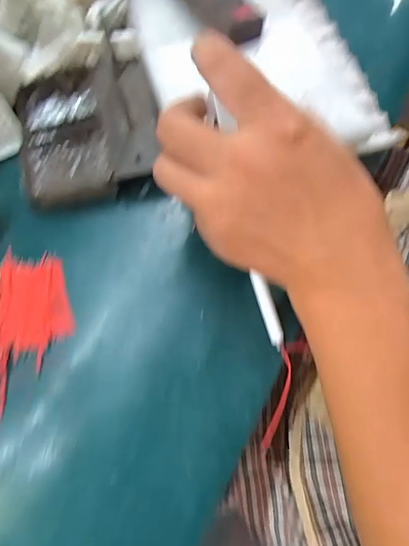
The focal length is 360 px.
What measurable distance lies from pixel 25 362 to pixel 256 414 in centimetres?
14.9

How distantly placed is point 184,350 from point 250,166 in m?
0.132

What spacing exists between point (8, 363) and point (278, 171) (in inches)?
7.79

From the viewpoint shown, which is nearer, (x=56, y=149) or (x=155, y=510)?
(x=155, y=510)

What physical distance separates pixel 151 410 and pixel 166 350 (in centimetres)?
3.8

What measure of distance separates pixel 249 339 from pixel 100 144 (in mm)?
178

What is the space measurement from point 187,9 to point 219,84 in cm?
19.8

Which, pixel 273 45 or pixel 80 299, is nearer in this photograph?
pixel 80 299

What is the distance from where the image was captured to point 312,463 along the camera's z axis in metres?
0.292

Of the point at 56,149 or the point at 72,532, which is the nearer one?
the point at 72,532

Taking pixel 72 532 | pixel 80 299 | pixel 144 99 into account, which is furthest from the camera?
pixel 144 99

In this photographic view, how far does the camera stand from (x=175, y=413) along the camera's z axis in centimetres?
22.7

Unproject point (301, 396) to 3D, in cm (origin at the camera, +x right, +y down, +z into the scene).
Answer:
(8.1, 10.4, 30.5)

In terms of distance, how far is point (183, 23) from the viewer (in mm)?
303

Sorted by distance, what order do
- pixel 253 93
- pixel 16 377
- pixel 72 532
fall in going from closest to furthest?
pixel 253 93 → pixel 72 532 → pixel 16 377

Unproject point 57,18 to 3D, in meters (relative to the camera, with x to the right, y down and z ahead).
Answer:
(-0.111, -0.193, 0.274)

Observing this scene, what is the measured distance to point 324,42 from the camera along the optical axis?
0.310 m

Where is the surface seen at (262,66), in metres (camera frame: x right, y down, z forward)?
(0.045, -0.160, 0.281)

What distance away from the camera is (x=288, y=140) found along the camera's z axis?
16.0 cm

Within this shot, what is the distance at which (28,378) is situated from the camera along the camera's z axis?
226 millimetres

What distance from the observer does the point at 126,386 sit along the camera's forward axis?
0.233 meters

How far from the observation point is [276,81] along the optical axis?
28.0cm

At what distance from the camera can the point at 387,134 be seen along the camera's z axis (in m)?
0.274
